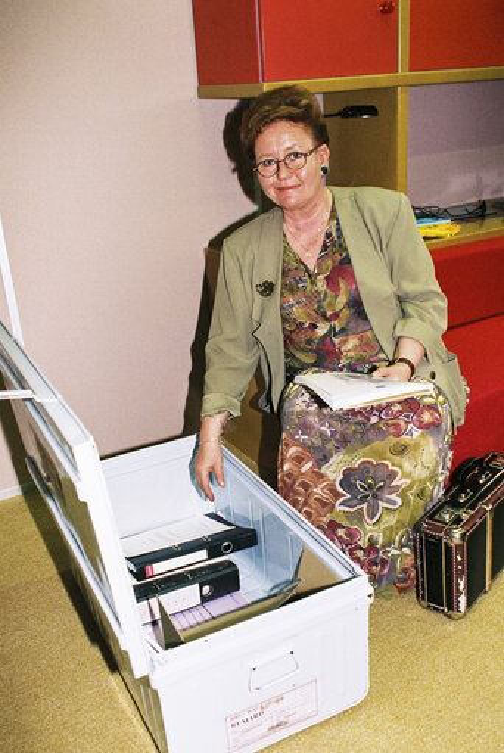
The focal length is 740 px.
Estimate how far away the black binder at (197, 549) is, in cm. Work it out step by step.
Opposite edges: (126, 565), (253, 527)
Actual span ≈ 35.3 cm
Apparent span = √((253 - 126)² + (565 - 527)²) = 133 px
Distance from the camera = focal length · actual span / apparent span = 740 · 35.3 / 133 = 196.4 cm
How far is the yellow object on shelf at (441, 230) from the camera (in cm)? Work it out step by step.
Opposite edges: (420, 233), (460, 227)
Actual span ≈ 15.3 cm
Apparent span = √((460 - 420)² + (233 - 227)²) = 40 px
Distance from the camera = focal length · actual span / apparent span = 740 · 15.3 / 40 = 283.1 cm
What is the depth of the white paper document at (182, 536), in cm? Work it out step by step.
Opposite edges: (123, 553), (227, 522)
Actual span ≈ 31.3 cm
Apparent span = √((227 - 123)² + (553 - 522)²) = 109 px
Distance from the camera = focal length · actual span / apparent span = 740 · 31.3 / 109 = 212.5 cm
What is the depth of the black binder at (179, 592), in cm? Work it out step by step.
Opposite edges: (137, 604), (239, 574)
Actual span ≈ 26.5 cm
Apparent span = √((239 - 137)² + (604 - 574)²) = 106 px
Distance from the camera = focal length · actual span / apparent span = 740 · 26.5 / 106 = 185.0 cm
